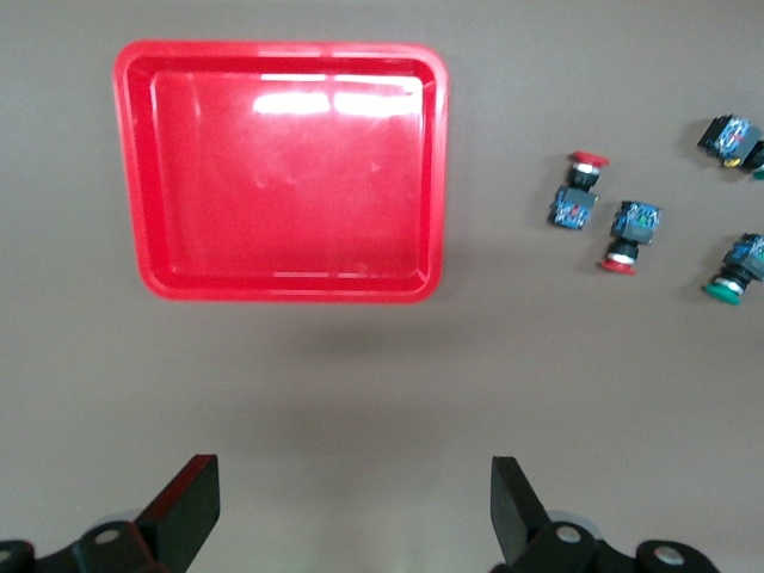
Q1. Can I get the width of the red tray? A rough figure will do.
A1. About 329mm

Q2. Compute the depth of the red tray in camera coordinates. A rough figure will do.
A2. About 507mm

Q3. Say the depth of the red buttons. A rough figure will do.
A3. About 485mm

